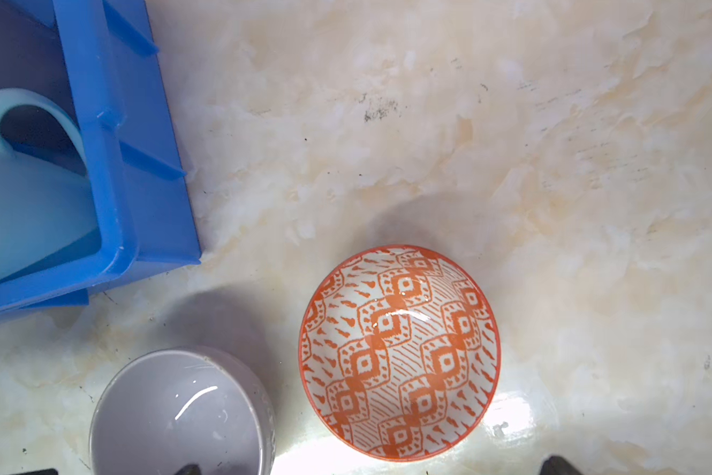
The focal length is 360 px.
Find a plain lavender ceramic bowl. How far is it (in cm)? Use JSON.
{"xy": [173, 413], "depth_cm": 28.3}
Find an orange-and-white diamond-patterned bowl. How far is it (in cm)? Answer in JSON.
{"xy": [398, 352], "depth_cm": 25.6}
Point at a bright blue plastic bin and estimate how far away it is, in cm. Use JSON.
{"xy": [118, 135], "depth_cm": 21.1}
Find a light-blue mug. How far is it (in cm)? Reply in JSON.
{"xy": [34, 213], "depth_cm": 20.6}
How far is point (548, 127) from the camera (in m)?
0.257
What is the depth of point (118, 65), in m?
0.239
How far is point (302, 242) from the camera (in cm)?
27.7
